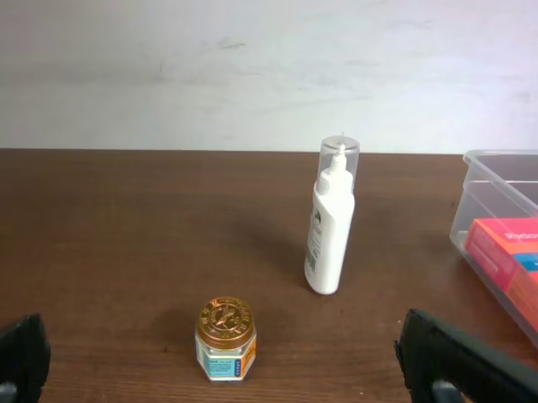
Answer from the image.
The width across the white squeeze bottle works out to 0.032 m.
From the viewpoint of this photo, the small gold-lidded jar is 0.247 m away.
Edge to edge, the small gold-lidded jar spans 0.042 m.
